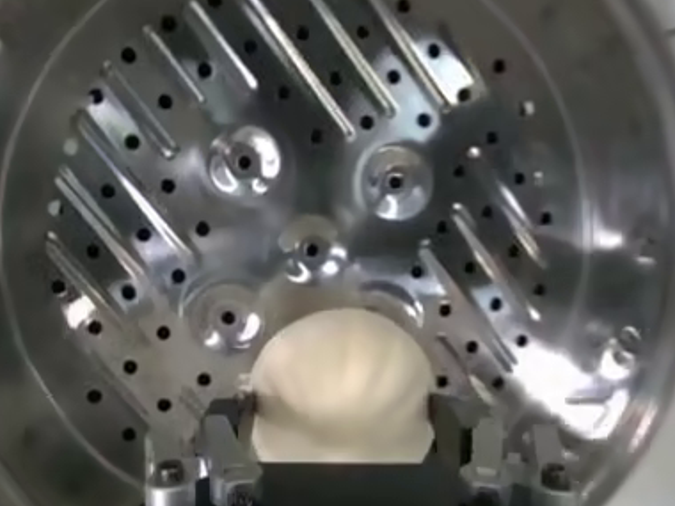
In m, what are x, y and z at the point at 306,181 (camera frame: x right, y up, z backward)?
(-0.015, 0.033, -0.269)

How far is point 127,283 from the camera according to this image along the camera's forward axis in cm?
26.1

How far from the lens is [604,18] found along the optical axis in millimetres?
234

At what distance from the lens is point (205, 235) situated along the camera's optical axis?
26.5 centimetres

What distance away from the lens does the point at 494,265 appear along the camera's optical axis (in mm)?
286

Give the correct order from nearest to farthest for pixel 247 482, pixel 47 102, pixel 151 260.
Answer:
1. pixel 247 482
2. pixel 47 102
3. pixel 151 260

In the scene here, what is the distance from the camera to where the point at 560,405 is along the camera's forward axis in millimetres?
280

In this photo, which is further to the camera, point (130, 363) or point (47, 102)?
point (130, 363)

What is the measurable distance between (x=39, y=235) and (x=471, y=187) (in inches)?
7.76

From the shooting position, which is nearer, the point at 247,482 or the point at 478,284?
the point at 247,482

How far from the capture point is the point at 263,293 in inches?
10.66

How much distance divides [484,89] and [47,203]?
0.204m

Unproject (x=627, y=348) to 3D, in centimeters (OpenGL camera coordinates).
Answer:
(12.9, -4.3, -26.2)

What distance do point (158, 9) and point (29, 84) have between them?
0.208 feet

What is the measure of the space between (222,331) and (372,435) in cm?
8.7

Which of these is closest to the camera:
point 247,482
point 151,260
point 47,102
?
point 247,482

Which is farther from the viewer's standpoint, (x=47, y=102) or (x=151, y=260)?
(x=151, y=260)

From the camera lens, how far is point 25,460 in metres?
0.215

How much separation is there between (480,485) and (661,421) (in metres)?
0.129

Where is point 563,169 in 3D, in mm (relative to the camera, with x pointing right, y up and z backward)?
(108, 40, -282)

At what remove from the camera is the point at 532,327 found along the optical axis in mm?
290

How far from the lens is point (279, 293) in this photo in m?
0.272

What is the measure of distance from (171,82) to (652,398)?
24.4cm
